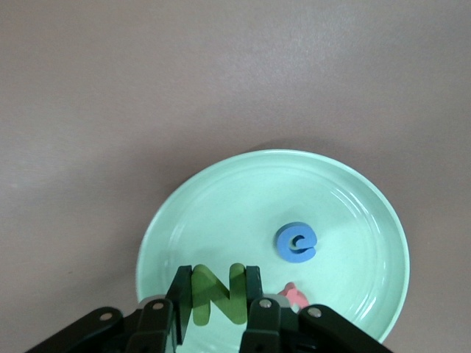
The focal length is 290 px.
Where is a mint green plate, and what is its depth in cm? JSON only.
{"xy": [219, 220], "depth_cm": 21.8}
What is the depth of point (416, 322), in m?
0.244
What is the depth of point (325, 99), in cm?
20.4
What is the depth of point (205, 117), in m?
0.206
